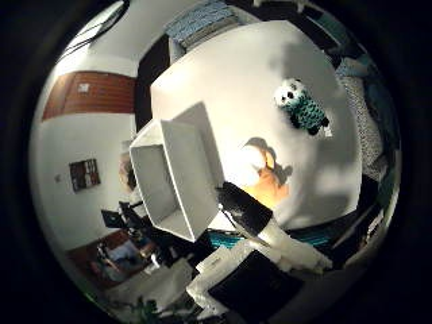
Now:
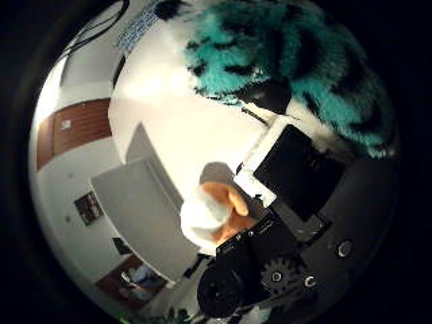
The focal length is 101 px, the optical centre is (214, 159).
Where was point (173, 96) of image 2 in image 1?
[240, 94]
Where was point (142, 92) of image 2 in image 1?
[210, 81]
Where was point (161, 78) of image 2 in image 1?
[232, 80]
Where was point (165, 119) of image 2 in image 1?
[229, 105]
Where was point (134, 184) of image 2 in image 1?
[189, 140]
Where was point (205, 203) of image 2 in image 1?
[258, 150]
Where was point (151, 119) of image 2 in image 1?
[215, 102]
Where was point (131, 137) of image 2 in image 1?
[183, 109]
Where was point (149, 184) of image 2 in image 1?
[197, 145]
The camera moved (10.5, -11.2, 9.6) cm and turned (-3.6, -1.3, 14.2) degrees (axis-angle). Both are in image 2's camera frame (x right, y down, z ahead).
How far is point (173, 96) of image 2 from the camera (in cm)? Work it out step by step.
In image 1: (240, 94)
Lens distortion: too large to triangulate
Depth by eye ≈ 15.9 cm
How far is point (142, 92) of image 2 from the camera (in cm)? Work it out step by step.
In image 1: (210, 81)
Lens distortion: too large to triangulate
Depth by eye ≈ 19.2 cm
